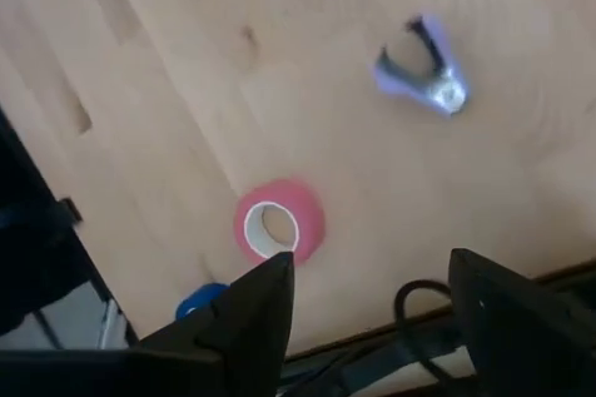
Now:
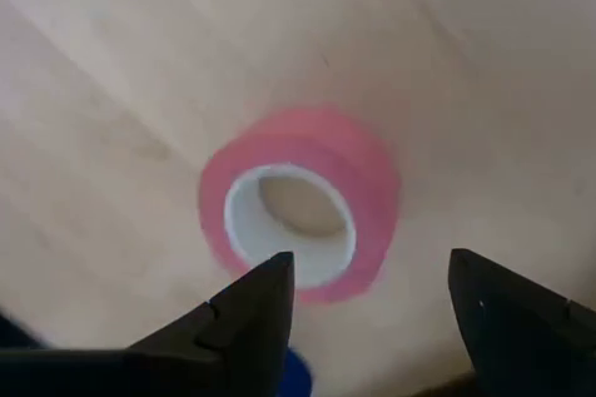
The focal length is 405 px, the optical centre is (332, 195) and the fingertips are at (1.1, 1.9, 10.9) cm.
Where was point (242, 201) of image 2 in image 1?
[253, 217]
